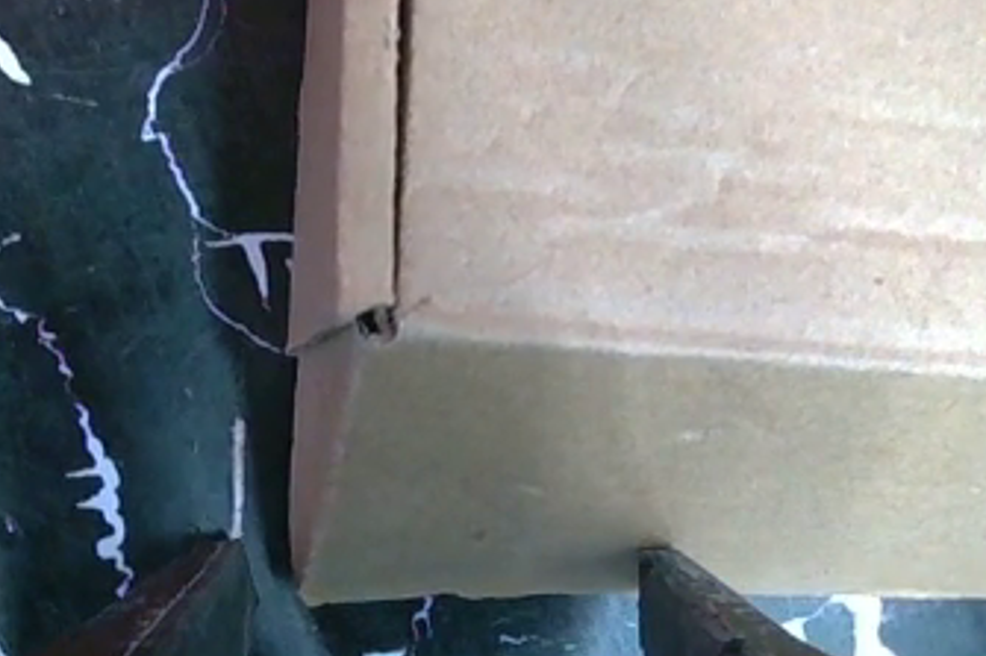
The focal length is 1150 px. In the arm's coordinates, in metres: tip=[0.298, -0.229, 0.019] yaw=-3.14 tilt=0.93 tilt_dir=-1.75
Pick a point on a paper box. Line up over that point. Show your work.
Paper box: pixel (860, 95)
Where the gripper would land: (435, 576)
Offset right in the image ≈ 0.034 m
Offset up in the image ≈ 0.053 m
Image right, in the arm's axes = (cos(yaw), sin(yaw)) = (cos(-3.14), sin(-3.14)) = (-1.000, -0.002)
Image up, in the arm's axes = (-sin(yaw), cos(yaw)) = (0.002, -1.000)
Move = offset right · image right + offset up · image up = 0.034 · (-1.000, -0.002) + 0.053 · (0.002, -1.000) = (-0.034, -0.053) m
Target = tip + move = (0.298, -0.229) + (-0.034, -0.053) = (0.264, -0.282) m
Length of the move = √((-0.034)² + (-0.053)²) = 0.063 m
Lined up before moving (within 0.02 m)? 0.063 ≥ 0.02, so no
